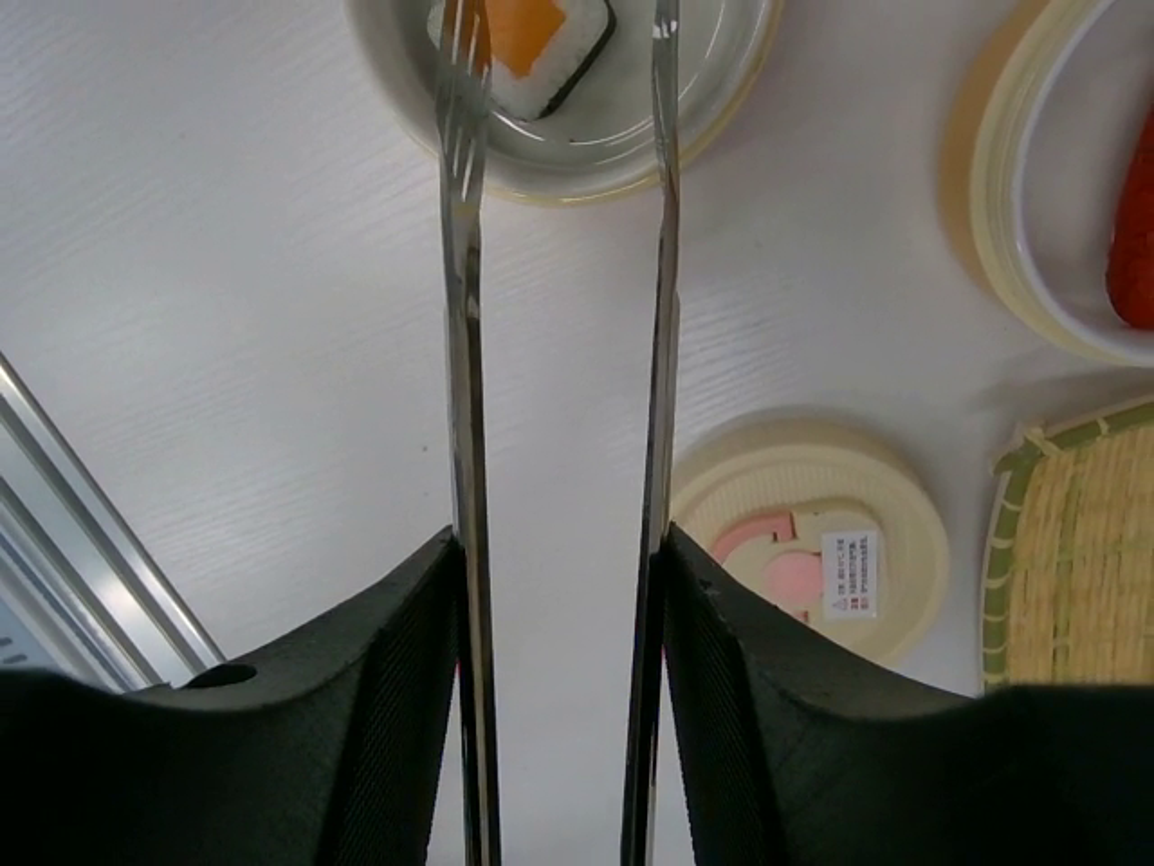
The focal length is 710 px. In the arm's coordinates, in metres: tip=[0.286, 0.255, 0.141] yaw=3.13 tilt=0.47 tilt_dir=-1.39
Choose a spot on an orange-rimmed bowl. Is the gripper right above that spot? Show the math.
Orange-rimmed bowl: pixel (1001, 181)
Going straight down, the gripper lands at: (597, 360)
Offset right in the image ≈ 0.106 m
Offset up in the image ≈ 0.068 m
Image right, in the arm's axes = (cos(yaw), sin(yaw)) = (cos(3.13), sin(3.13)) = (-1.000, 0.012)
Image up, in the arm's axes = (-sin(yaw), cos(yaw)) = (-0.012, -1.000)
Move = offset right * image right + offset up * image up = 0.106 * (-1.000, 0.012) + 0.068 * (-0.012, -1.000) = (-0.107, -0.067) m
Goal = tip + move = (0.286, 0.255) + (-0.107, -0.067) = (0.179, 0.188) m
Length of the move = sqrt((-0.107)^2 + (-0.067)^2) = 0.126 m
Lined up (within 0.02 m)? 0.126 >= 0.02, so no
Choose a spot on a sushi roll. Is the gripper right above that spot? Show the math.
Sushi roll: pixel (532, 46)
Going straight down, the gripper lands at: (597, 360)
Offset right in the image ≈ -0.017 m
Offset up in the image ≈ 0.100 m
Image right, in the arm's axes = (cos(yaw), sin(yaw)) = (cos(3.13), sin(3.13)) = (-1.000, 0.012)
Image up, in the arm's axes = (-sin(yaw), cos(yaw)) = (-0.012, -1.000)
Move = offset right * image right + offset up * image up = -0.017 * (-1.000, 0.012) + 0.100 * (-0.012, -1.000) = (0.016, -0.100) m
Goal = tip + move = (0.286, 0.255) + (0.016, -0.100) = (0.302, 0.155) m
Length of the move = sqrt(0.016^2 + (-0.100)^2) = 0.101 m
Lined up (within 0.02 m)? 0.101 >= 0.02, so no
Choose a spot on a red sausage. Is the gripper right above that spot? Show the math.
Red sausage: pixel (1136, 235)
Going straight down, the gripper lands at: (597, 360)
Offset right in the image ≈ 0.146 m
Offset up in the image ≈ 0.055 m
Image right, in the arm's axes = (cos(yaw), sin(yaw)) = (cos(3.13), sin(3.13)) = (-1.000, 0.012)
Image up, in the arm's axes = (-sin(yaw), cos(yaw)) = (-0.012, -1.000)
Move = offset right * image right + offset up * image up = 0.146 * (-1.000, 0.012) + 0.055 * (-0.012, -1.000) = (-0.147, -0.053) m
Goal = tip + move = (0.286, 0.255) + (-0.147, -0.053) = (0.139, 0.202) m
Length of the move = sqrt((-0.147)^2 + (-0.053)^2) = 0.156 m
Lined up (within 0.02 m)? 0.156 >= 0.02, so no
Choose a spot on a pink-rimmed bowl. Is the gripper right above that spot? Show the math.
Pink-rimmed bowl: pixel (577, 181)
Going straight down, the gripper lands at: (597, 360)
Offset right in the image ≈ -0.003 m
Offset up in the image ≈ 0.066 m
Image right, in the arm's axes = (cos(yaw), sin(yaw)) = (cos(3.13), sin(3.13)) = (-1.000, 0.012)
Image up, in the arm's axes = (-sin(yaw), cos(yaw)) = (-0.012, -1.000)
Move = offset right * image right + offset up * image up = -0.003 * (-1.000, 0.012) + 0.066 * (-0.012, -1.000) = (0.002, -0.066) m
Goal = tip + move = (0.286, 0.255) + (0.002, -0.066) = (0.288, 0.189) m
Length of the move = sqrt(0.002^2 + (-0.066)^2) = 0.066 m
Lined up (within 0.02 m)? 0.066 >= 0.02, so no
